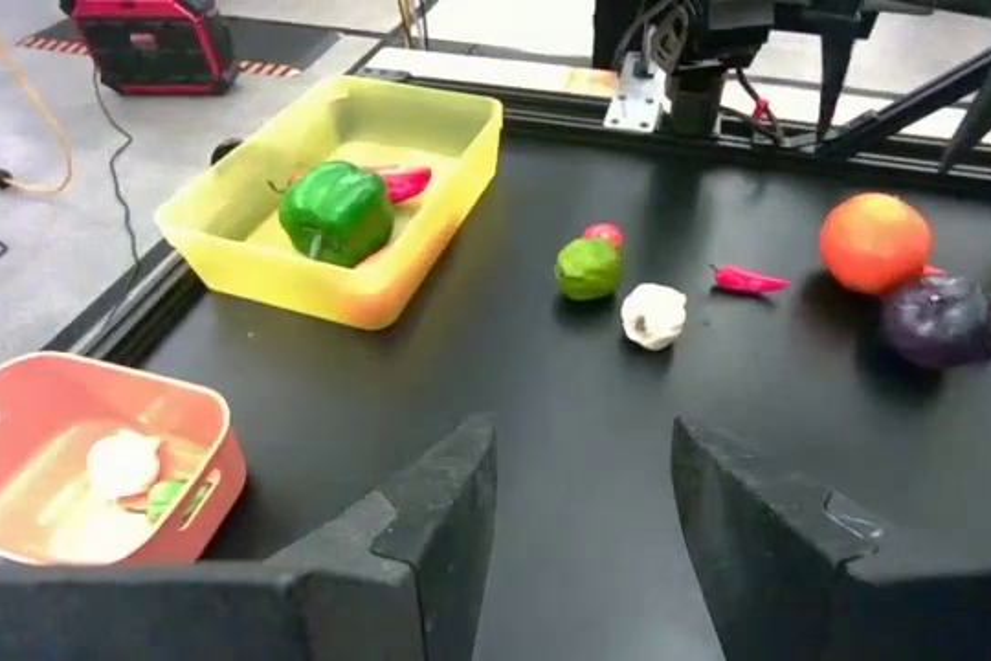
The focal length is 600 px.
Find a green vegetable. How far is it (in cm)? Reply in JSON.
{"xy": [590, 267], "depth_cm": 42.8}
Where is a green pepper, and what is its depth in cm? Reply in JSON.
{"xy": [336, 213], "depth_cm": 43.4}
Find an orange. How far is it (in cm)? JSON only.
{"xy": [876, 232], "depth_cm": 42.0}
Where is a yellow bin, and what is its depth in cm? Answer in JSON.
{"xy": [369, 122], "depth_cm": 60.1}
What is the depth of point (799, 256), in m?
0.492
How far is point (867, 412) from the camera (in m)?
0.388
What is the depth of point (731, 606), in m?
0.080
